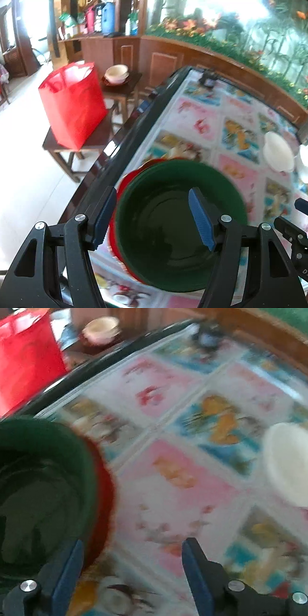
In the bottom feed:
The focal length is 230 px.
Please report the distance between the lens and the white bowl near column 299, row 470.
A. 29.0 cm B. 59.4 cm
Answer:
A
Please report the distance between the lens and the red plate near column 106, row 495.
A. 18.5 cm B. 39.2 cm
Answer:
A
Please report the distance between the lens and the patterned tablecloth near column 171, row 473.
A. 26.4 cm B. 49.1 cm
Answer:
A
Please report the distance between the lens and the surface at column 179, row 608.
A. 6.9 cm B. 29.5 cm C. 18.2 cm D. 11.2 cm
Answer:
C
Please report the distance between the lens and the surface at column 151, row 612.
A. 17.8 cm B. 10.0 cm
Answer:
A
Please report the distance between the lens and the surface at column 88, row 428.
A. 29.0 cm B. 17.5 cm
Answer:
A
